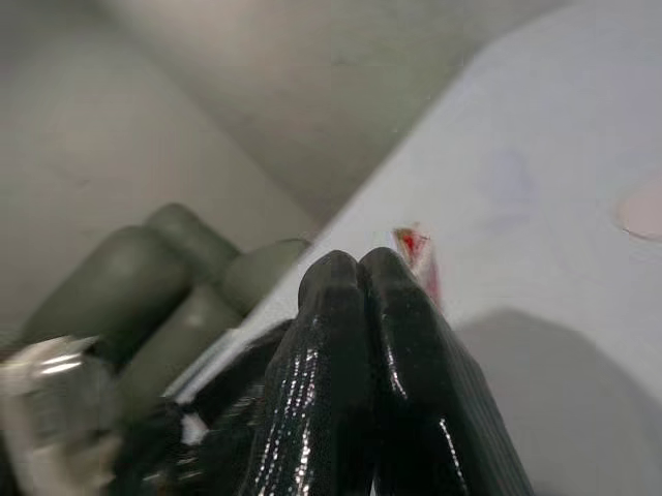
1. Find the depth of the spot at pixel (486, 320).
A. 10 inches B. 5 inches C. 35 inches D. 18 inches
A
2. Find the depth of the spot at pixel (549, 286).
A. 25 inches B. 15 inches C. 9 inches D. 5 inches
C
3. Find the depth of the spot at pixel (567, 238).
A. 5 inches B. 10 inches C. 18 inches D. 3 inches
B
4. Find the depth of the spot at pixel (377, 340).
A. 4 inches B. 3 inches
B
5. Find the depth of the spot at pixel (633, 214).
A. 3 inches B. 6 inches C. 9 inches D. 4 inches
C
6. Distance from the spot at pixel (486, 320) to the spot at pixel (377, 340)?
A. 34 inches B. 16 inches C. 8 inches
C
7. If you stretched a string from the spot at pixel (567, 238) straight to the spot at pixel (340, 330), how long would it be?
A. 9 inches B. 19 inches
A
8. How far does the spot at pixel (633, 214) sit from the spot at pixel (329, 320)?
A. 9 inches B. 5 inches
A
